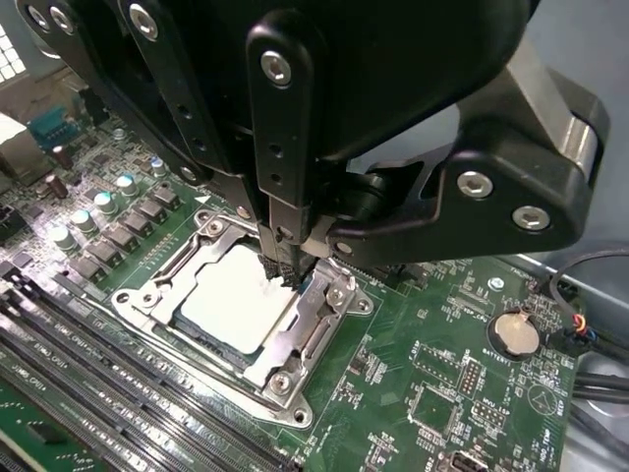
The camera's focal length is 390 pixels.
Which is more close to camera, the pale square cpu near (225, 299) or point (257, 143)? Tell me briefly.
The closer one is point (257, 143).
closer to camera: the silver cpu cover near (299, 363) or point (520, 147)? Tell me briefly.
Point (520, 147) sits closer.
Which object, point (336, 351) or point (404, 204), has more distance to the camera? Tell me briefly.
Point (336, 351) is more distant.
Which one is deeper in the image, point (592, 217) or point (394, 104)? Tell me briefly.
Point (592, 217) lies farther out.
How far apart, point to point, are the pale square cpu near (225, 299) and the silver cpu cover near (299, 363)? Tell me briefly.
Best guess: 4.2 centimetres.
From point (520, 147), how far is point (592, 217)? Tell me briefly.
Best guess: 12.7 centimetres.
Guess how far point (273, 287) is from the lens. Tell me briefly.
17.5 centimetres.
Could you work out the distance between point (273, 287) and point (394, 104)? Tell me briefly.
Roughly 12.1 centimetres in a straight line.
